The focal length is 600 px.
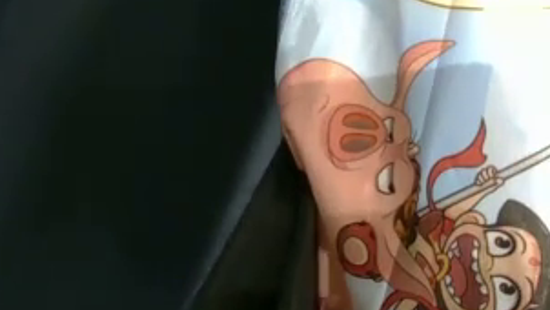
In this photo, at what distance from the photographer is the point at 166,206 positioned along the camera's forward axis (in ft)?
0.886

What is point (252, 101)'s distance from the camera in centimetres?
26.6

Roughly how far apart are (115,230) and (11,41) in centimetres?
10.4

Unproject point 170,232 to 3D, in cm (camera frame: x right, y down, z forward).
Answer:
(-4.3, 3.3, 26.7)

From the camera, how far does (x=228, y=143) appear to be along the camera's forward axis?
10.50 inches

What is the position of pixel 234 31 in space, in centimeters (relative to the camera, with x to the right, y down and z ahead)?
(-1.7, -5.4, 27.4)

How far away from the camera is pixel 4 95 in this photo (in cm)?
30.5

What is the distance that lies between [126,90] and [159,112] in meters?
0.020

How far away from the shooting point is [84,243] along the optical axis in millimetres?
284

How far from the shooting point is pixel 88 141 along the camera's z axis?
0.291 metres

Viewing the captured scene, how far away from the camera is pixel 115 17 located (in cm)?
29.4

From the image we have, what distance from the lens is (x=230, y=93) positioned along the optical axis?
270mm

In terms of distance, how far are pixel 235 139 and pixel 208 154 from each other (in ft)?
0.044

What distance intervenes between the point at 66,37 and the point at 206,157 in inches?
3.58

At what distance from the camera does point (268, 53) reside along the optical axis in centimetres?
26.7

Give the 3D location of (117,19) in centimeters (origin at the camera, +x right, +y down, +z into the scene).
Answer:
(-7.0, -6.2, 29.4)
